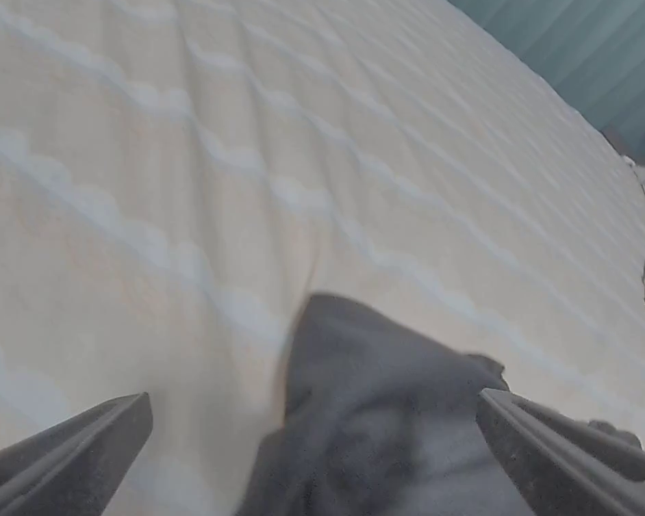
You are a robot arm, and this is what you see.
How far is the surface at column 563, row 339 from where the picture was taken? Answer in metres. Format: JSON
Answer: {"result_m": 0.274}
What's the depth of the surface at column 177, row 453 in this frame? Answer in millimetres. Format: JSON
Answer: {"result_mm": 114}
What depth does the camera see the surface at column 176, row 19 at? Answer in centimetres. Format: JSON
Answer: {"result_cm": 21.8}
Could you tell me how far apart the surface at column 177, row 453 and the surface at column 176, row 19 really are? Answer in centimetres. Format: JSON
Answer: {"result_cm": 27.5}
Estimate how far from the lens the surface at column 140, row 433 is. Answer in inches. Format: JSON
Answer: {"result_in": 3.4}
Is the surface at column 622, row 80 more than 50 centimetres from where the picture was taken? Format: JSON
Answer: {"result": true}
